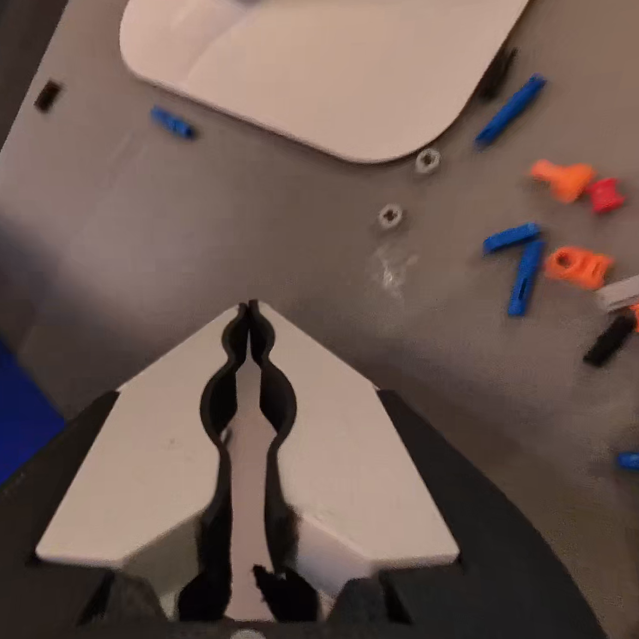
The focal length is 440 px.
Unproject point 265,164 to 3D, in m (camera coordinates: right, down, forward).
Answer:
(-0.024, -0.062, 0.184)

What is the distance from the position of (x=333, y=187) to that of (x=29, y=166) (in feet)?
0.548

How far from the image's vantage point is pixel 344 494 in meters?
0.072

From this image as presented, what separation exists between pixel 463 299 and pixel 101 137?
0.598 feet

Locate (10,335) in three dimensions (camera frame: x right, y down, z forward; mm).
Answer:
(-159, 8, 202)

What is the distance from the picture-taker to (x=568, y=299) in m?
0.150

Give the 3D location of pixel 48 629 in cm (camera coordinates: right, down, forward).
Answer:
(-3.4, 3.9, 4.7)

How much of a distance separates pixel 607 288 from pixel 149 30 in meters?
0.215

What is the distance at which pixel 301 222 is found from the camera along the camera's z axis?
0.576 feet

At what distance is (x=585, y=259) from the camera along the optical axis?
146 millimetres

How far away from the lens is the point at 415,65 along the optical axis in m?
0.172

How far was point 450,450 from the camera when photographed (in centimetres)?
8.4

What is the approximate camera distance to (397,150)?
0.168 meters

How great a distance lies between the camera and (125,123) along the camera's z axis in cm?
20.6

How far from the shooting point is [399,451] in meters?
0.082
